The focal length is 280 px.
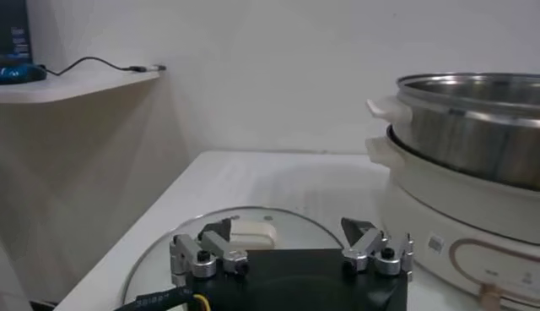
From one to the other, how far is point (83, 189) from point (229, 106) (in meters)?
0.563

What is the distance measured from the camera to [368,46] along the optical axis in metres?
0.617

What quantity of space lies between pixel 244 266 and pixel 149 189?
0.767 metres

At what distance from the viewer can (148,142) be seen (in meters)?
0.775

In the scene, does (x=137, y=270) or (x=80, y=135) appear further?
(x=80, y=135)

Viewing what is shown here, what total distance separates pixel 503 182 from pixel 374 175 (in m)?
0.353

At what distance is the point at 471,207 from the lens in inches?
10.90

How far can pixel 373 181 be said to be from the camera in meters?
0.576

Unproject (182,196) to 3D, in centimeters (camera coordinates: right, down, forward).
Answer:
(-17.3, 7.4, 53.3)

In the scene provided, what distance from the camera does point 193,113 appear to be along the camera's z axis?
728mm

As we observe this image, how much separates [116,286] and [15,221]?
0.943 m

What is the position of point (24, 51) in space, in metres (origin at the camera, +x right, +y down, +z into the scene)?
(-0.584, -0.251, 0.646)

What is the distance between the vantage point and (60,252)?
991 millimetres

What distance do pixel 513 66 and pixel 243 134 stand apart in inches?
24.86

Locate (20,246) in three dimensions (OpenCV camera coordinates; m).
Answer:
(-0.923, 0.322, 1.006)

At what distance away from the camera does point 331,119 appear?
0.691 m

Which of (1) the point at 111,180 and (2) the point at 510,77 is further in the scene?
(1) the point at 111,180

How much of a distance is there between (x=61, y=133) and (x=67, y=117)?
0.059 metres

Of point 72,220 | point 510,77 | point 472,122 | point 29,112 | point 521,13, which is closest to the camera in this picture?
point 472,122

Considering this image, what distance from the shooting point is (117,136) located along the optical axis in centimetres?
77.9

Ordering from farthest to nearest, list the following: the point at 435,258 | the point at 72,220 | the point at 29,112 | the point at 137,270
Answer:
the point at 72,220 → the point at 29,112 → the point at 137,270 → the point at 435,258

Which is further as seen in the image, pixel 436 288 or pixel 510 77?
pixel 510 77

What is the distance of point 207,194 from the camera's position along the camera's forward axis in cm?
53.8
